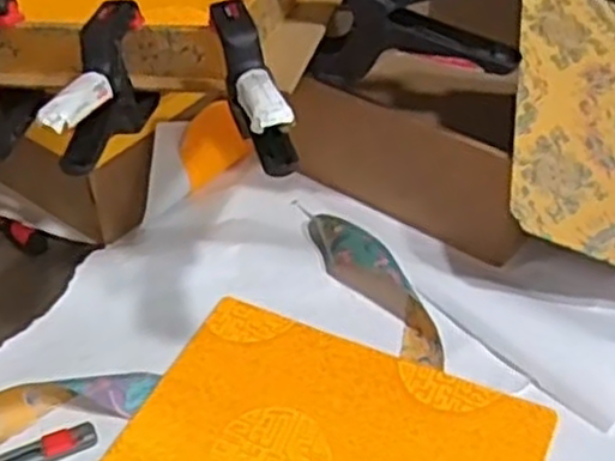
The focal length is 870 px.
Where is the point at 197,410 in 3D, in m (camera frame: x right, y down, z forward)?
(-0.066, 0.108, 0.519)

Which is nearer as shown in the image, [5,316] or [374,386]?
[374,386]

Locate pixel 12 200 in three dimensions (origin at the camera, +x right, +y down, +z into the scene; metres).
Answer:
(-0.225, -0.023, 0.656)

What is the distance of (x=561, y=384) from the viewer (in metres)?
0.52

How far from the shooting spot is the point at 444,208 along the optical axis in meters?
0.61

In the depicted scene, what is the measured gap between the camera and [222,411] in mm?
519

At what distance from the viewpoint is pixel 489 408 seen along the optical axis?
51.4cm

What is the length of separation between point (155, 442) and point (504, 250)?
0.869 feet

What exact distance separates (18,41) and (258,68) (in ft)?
0.58

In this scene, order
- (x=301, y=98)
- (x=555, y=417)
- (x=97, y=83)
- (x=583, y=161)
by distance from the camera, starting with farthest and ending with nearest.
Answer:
(x=301, y=98)
(x=583, y=161)
(x=555, y=417)
(x=97, y=83)

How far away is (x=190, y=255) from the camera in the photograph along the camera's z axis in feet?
1.98

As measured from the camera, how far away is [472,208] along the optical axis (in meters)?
0.59

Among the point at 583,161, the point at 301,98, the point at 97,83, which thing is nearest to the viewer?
the point at 97,83

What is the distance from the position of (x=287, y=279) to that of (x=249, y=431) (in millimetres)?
121

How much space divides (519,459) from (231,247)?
0.24 m

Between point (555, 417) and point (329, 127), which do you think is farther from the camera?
point (329, 127)

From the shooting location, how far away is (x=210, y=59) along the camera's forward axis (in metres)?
0.49

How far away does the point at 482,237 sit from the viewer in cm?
60.4

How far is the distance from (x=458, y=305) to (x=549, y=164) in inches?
4.15

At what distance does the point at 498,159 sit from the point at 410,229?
0.321 feet

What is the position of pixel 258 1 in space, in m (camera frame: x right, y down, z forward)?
(-0.029, -0.136, 0.518)

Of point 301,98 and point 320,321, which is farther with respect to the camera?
point 301,98

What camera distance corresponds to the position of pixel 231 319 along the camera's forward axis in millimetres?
567
